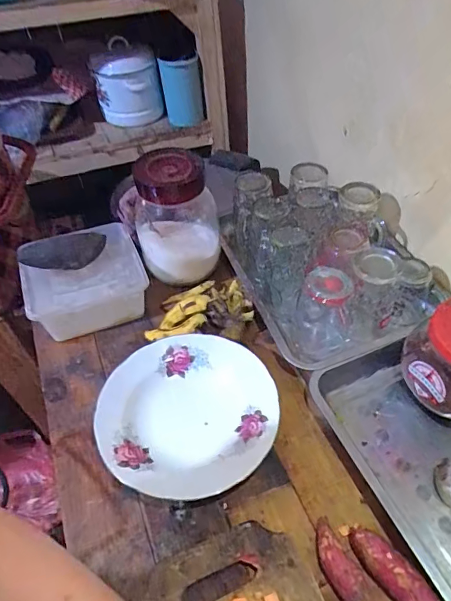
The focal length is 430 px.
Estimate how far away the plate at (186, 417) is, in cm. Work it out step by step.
Opposite edges: (93, 417), (279, 417)
Real span ≈ 23.9 cm
Span in the image = 279 − 93 = 186 px
Depth = focal length × real span ÷ span in the image = 430 × 23.9 ÷ 186 = 55.3 cm
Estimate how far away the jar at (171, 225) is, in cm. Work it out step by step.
Opposite edges: (166, 148), (185, 285)
Real span ≈ 21.8 cm
Span in the image = √((185 − 166)² + (285 − 148)²) = 138 px
Depth = focal length × real span ÷ span in the image = 430 × 21.8 ÷ 138 = 67.9 cm
